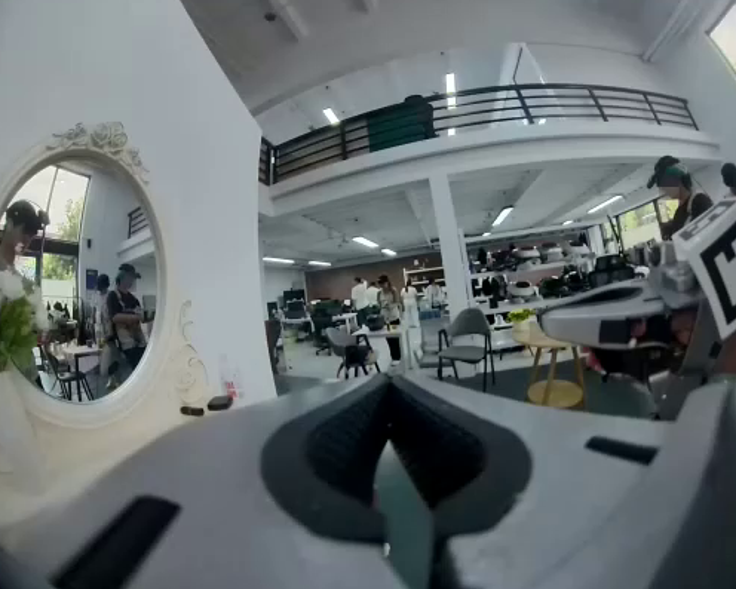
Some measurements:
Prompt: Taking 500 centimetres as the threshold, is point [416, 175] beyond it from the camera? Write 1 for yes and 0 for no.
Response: 0

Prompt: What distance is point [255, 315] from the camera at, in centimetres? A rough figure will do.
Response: 94 centimetres

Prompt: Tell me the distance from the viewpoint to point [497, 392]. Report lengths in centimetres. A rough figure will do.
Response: 188 centimetres

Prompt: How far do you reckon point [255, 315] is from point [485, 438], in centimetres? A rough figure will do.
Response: 103 centimetres

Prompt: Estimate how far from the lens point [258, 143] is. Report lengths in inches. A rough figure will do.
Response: 38 inches

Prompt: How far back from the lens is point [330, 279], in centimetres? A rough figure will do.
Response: 657 centimetres

